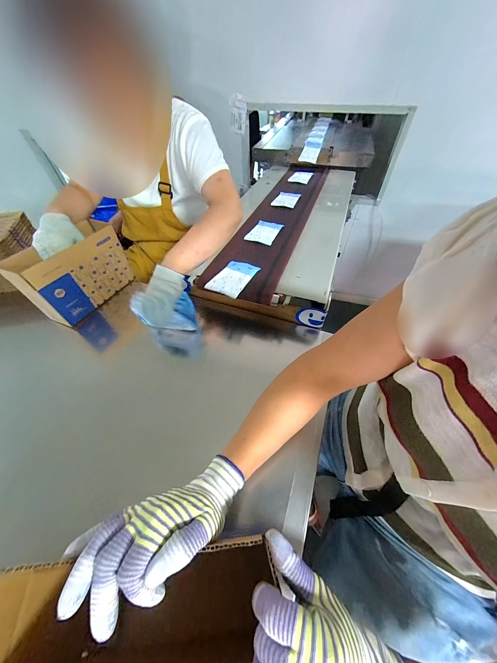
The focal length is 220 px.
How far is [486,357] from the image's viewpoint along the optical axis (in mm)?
173

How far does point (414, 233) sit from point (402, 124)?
581 millimetres

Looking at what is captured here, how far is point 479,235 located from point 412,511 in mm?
359

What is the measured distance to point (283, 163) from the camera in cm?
116.3

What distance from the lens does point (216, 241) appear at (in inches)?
20.98

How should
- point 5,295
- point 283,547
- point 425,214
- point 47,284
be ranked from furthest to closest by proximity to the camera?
1. point 425,214
2. point 5,295
3. point 47,284
4. point 283,547

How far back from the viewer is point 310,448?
0.401 meters

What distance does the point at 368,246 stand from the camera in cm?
140.5

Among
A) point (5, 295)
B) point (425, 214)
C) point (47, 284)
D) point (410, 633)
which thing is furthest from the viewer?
point (425, 214)

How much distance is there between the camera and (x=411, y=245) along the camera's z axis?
4.517ft

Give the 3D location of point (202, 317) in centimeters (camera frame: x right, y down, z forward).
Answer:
(-14.0, -4.3, 67.6)

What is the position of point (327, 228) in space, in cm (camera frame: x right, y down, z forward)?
(45.5, -59.1, 128.0)

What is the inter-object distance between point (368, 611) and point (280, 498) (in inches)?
6.96

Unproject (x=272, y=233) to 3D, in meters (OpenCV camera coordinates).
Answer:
(0.074, -0.304, 0.698)

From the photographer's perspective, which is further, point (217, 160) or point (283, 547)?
point (217, 160)

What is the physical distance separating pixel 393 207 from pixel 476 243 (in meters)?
1.416

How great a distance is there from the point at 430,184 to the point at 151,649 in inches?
74.15

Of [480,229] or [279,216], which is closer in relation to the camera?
[480,229]

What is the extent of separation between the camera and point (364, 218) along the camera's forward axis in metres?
1.282

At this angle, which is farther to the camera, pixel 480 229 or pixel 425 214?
pixel 425 214

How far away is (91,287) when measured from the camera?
59.6cm

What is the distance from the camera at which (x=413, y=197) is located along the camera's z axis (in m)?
1.248

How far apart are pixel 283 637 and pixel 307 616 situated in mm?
21
